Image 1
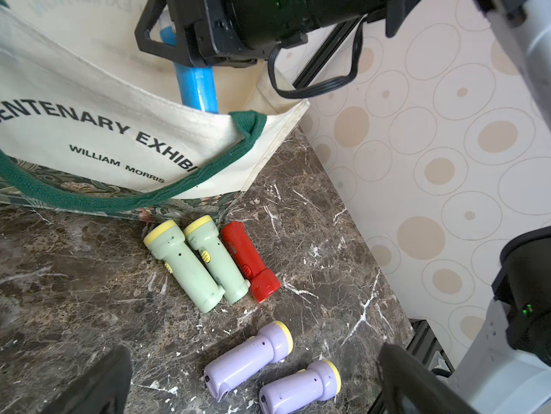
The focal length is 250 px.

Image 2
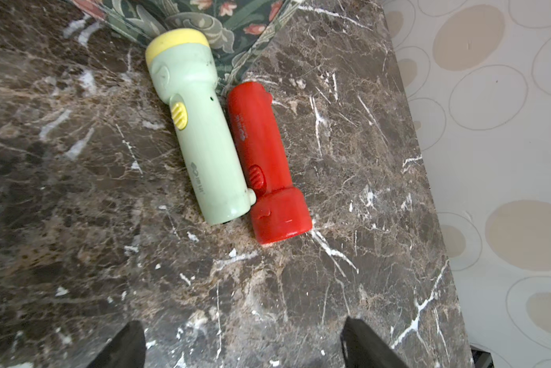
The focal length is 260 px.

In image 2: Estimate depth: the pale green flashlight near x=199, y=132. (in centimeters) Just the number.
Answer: 17.5
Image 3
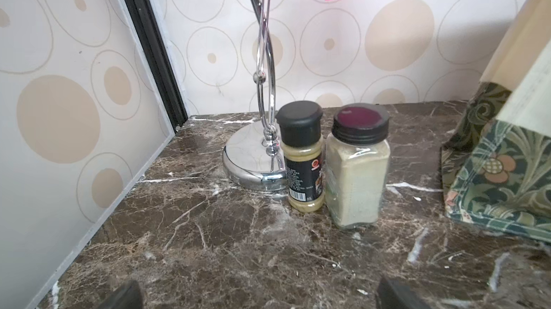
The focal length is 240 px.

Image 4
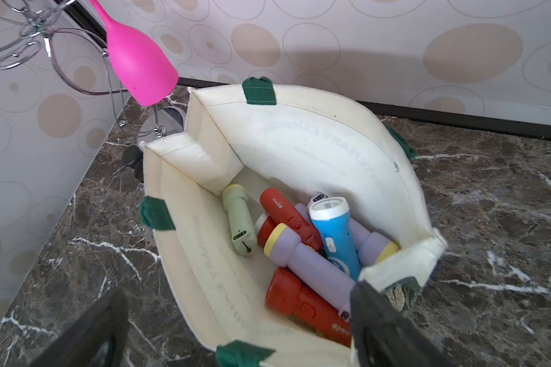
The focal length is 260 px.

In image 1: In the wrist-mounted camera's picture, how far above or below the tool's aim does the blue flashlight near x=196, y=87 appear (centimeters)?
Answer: up: 8.5
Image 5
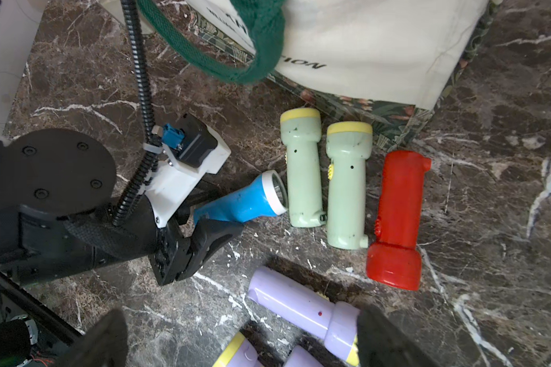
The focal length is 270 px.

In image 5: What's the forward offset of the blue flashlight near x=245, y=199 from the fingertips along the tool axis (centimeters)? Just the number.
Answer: 19.4
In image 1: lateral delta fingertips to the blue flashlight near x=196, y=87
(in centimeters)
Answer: left: 5.2
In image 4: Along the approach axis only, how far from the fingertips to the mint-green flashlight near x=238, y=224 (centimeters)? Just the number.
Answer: 24.9
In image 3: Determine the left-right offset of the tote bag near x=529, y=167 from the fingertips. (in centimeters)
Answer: right: 20.6
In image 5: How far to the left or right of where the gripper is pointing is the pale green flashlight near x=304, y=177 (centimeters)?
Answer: right: 6.6
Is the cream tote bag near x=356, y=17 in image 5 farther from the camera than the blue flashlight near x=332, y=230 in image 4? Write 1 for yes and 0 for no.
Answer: 0
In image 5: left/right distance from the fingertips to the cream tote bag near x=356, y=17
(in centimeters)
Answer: right: 5.8
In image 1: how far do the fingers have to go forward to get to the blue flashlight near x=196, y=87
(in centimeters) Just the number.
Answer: 19.0
